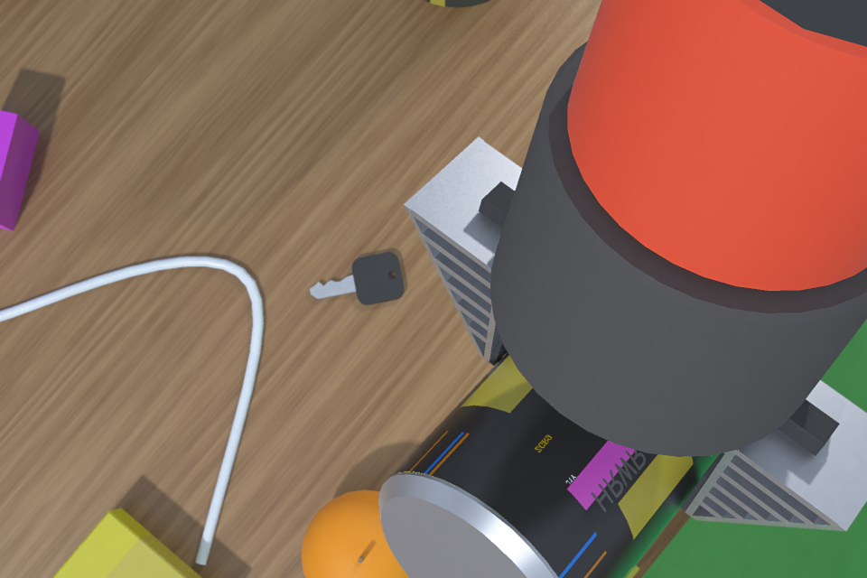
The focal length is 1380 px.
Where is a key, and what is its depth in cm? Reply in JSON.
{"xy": [368, 281], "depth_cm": 70.5}
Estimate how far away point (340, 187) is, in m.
0.714
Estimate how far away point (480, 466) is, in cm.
35.1
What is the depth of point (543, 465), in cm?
35.2
